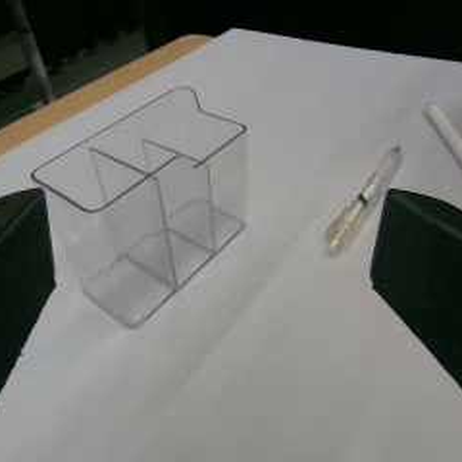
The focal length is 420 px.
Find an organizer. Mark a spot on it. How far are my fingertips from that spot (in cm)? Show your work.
Where the fingertips would meet: pixel (201, 213), depth: about 10.8 cm
Organizer: pixel (147, 220), depth: about 23.4 cm
Ahead = object depth - fingertip depth = 23.4 - 10.8 = 12.6 cm
Right of the fingertips: about -2.5 cm
Down from the fingertips: about -0.1 cm
Total distance = sqrt(ahead^2 + right^2 + down^2) = sqrt(12.6^2 + (-2.5)^2 + (-0.1)^2) = 12.8 cm
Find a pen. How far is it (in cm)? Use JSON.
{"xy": [360, 203], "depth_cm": 32.6}
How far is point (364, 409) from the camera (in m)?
0.218
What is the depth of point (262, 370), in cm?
24.2
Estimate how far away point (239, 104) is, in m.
0.481
